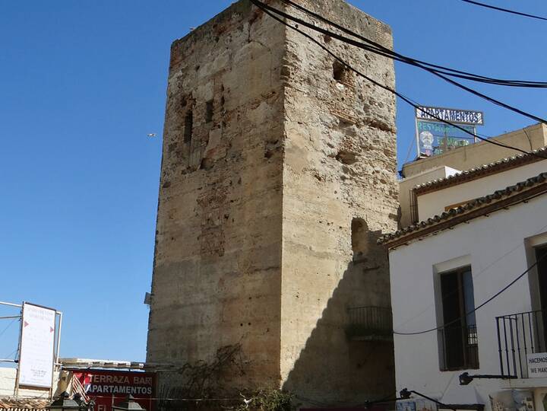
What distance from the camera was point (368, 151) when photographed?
57.3ft

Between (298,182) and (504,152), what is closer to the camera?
(298,182)

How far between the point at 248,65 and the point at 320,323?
6.50 meters

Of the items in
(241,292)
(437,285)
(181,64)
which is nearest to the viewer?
(437,285)

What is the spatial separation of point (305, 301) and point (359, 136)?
15.6 ft

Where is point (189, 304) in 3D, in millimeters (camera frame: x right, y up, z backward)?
(-1984, -2325, -16578)

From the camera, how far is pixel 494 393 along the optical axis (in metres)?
9.67

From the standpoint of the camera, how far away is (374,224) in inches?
664

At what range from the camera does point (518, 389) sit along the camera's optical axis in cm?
939

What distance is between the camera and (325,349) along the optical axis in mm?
14836

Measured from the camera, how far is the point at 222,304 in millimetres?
15641

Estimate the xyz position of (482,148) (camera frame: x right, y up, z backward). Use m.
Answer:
(6.55, 1.77, -21.97)

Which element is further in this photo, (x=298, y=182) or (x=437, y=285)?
(x=298, y=182)

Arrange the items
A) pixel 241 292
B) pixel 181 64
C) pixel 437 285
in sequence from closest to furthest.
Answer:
pixel 437 285 < pixel 241 292 < pixel 181 64

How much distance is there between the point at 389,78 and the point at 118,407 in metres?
12.4

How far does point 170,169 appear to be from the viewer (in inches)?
732

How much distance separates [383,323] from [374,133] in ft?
16.0

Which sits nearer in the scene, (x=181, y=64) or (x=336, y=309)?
(x=336, y=309)

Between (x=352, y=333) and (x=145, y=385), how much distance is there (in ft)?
15.2

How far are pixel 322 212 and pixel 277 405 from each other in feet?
14.6

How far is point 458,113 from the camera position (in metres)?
33.0

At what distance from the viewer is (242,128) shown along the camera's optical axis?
16703 millimetres

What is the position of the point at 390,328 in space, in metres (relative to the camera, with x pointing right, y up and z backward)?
(2.66, -2.80, -15.99)
